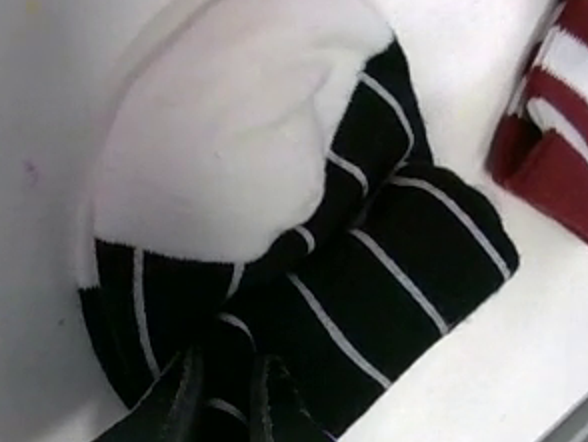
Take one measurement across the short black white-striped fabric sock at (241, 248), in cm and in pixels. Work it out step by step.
True size ~ 8.3 cm
Endpoints: (108, 376), (410, 88)
Apparent size = sqrt((410 - 108)**2 + (376 - 88)**2) = 417 px
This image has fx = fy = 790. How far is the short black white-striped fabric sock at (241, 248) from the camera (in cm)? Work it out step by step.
Distance from the camera = focal length * true size / apparent size = 790 * 8.3 / 417 = 15.7 cm
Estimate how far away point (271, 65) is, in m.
0.142
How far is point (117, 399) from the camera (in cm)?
16.0
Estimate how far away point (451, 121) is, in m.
0.190
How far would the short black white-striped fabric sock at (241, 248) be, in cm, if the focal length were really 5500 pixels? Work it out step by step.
Distance from the camera = focal length * true size / apparent size = 5500 * 8.3 / 417 = 109.5 cm
